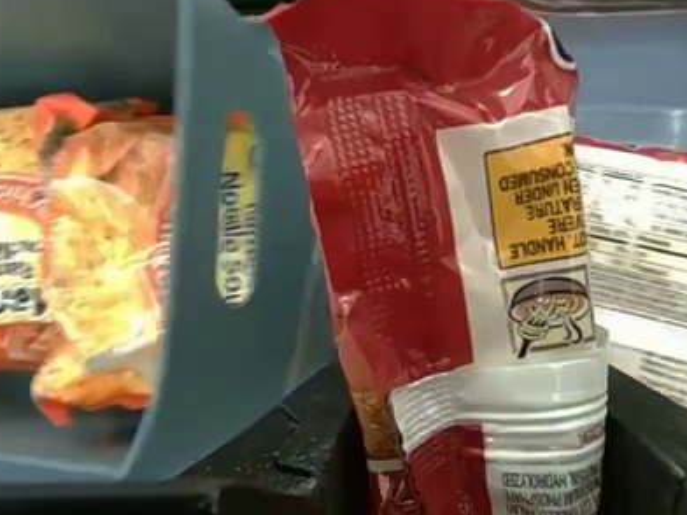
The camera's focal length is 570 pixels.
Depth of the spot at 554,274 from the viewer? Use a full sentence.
Looking through the camera, the spot at 554,274 is about 63 mm away.
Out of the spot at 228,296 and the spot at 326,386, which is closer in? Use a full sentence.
Between the spot at 228,296 and the spot at 326,386, the one that comes first in depth is the spot at 326,386.
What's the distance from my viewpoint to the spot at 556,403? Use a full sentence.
The spot at 556,403 lies at roughly 63 mm from the camera.
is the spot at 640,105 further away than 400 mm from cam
no
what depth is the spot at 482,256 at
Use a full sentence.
The spot at 482,256 appears at a camera distance of 64 mm.
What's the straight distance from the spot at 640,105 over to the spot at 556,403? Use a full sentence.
The Euclidean distance from the spot at 640,105 to the spot at 556,403 measures 181 mm.
